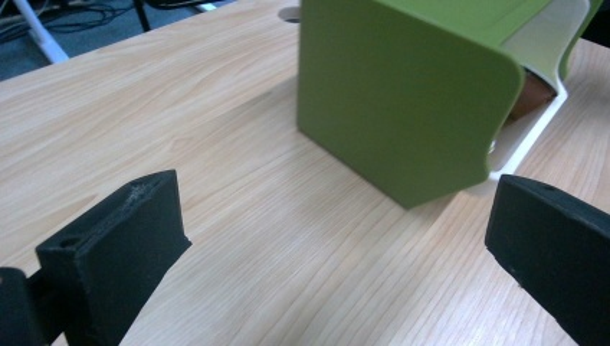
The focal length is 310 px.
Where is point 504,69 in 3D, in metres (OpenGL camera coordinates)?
(0.088, 0.046, -0.138)

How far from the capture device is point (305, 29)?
0.667 feet

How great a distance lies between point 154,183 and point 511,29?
0.552ft

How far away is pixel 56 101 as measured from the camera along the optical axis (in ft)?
0.956

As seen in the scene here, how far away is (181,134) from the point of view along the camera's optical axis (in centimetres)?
27.2

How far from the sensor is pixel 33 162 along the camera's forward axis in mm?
246

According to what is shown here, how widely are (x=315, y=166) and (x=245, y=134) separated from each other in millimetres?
70

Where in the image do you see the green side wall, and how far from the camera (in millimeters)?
[394,87], 182 millimeters

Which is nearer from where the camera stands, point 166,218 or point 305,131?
point 166,218

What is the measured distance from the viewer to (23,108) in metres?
0.284

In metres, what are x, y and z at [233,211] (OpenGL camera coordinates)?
(-0.052, -0.027, -0.226)

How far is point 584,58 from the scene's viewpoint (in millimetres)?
382

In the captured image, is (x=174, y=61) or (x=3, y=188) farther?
(x=174, y=61)

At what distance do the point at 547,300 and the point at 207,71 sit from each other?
1.103ft

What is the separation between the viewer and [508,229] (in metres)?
0.073

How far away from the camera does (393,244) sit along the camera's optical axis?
0.704 feet

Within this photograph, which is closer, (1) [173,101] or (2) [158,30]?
(1) [173,101]

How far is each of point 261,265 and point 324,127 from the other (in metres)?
0.114
